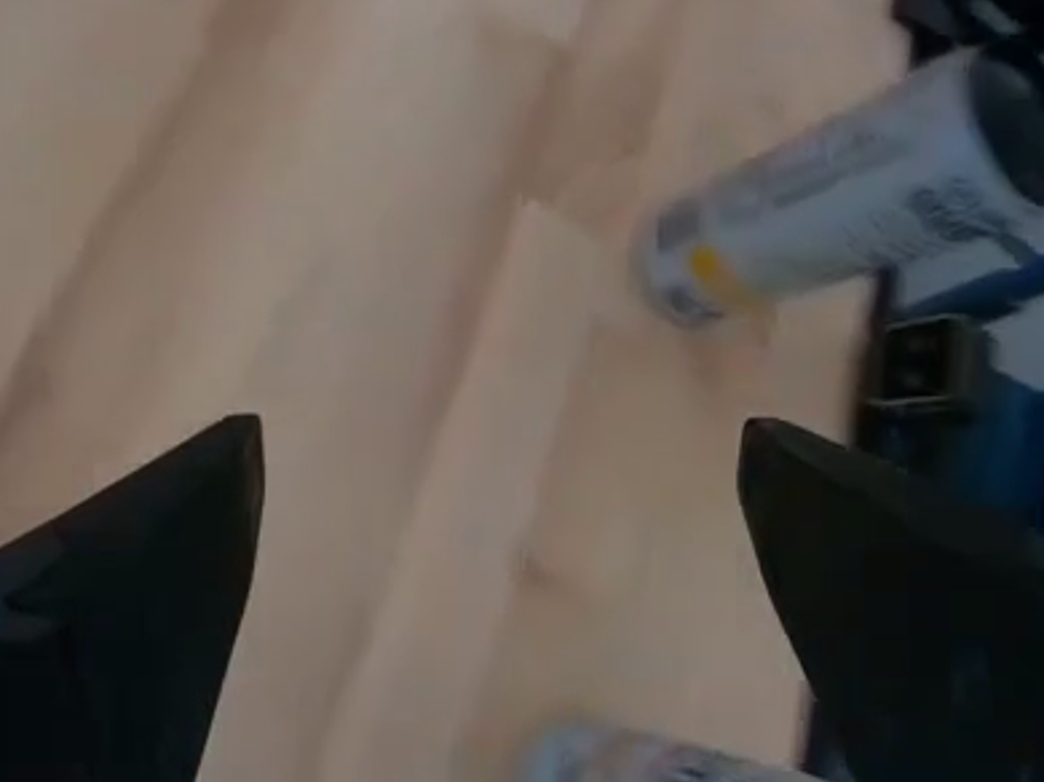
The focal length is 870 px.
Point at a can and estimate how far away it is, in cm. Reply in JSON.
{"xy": [927, 170], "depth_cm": 26.1}
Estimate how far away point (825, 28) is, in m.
0.49
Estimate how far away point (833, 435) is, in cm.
41.3
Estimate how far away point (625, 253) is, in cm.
38.3
